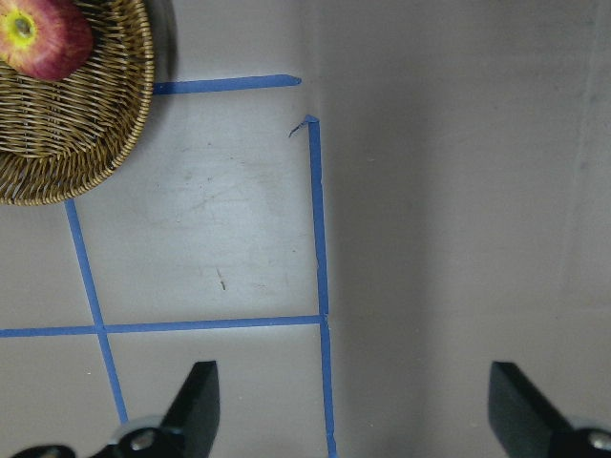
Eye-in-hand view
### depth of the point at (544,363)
485 millimetres

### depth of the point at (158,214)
427 millimetres

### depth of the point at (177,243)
438 millimetres

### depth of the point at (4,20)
307 millimetres

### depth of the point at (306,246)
438 millimetres

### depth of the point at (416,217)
426 millimetres

